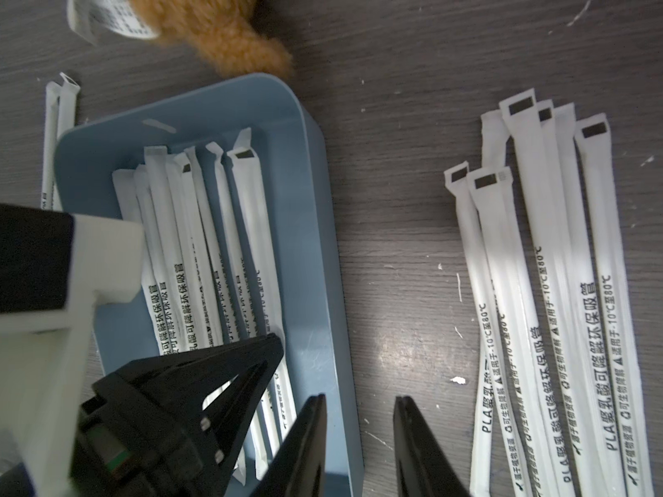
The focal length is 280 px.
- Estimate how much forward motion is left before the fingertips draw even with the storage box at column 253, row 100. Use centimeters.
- 10.8 centimeters
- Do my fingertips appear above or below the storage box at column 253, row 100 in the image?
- below
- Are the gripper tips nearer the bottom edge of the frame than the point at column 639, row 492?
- no
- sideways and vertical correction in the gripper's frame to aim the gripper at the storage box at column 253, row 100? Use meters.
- left by 0.064 meters; up by 0.088 meters
